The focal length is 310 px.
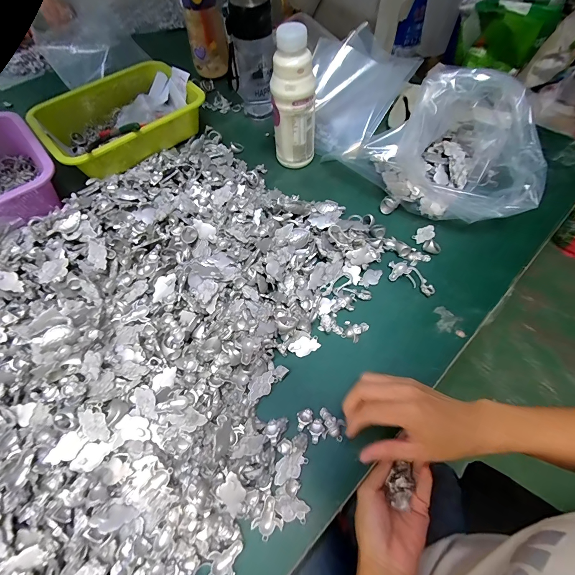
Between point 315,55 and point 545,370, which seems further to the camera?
point 545,370

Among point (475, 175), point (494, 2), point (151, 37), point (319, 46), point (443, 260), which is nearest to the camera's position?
point (443, 260)

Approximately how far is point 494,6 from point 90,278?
172.3 cm

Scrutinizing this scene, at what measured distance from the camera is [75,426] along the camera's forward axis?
309mm

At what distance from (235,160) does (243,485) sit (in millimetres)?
474

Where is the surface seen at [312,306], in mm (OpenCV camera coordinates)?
(32, 24, 408)

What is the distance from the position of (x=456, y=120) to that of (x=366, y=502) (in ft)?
2.153

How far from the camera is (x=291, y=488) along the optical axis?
309 mm

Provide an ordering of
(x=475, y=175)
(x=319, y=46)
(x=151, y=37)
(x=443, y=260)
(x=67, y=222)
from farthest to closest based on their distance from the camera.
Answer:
1. (x=151, y=37)
2. (x=319, y=46)
3. (x=475, y=175)
4. (x=443, y=260)
5. (x=67, y=222)

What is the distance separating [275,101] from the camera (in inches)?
18.39

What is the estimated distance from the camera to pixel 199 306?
368mm

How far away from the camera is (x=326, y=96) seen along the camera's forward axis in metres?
0.588

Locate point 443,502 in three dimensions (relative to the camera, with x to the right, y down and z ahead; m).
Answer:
(0.192, 0.265, 0.387)

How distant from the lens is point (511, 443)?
0.928ft

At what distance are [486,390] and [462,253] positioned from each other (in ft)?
2.810

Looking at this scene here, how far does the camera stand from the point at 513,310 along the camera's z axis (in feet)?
3.978

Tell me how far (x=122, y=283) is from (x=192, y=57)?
592 mm

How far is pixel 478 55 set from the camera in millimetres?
1289

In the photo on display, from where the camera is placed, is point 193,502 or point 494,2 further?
point 494,2

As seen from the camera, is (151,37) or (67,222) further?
(151,37)

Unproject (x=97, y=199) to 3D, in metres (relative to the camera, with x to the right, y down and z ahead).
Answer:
(-0.253, -0.118, 0.419)

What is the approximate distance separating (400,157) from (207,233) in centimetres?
29.3

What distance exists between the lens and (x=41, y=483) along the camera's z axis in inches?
11.54
